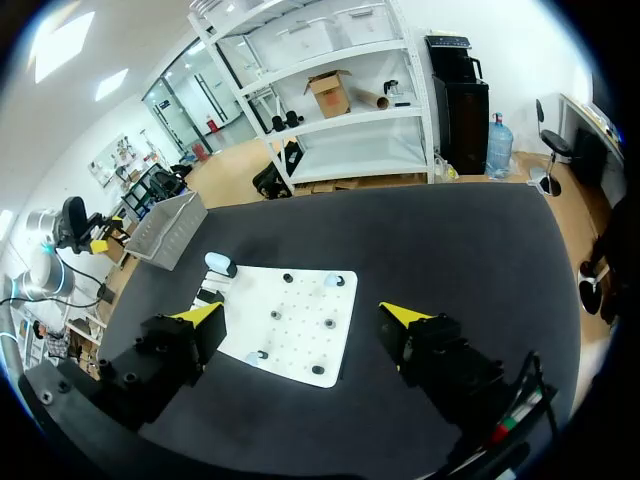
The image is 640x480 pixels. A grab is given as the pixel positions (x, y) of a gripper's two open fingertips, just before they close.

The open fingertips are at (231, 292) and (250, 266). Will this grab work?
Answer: No

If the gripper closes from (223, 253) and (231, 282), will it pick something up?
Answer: Yes

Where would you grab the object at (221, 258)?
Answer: [[215, 283], [232, 253]]

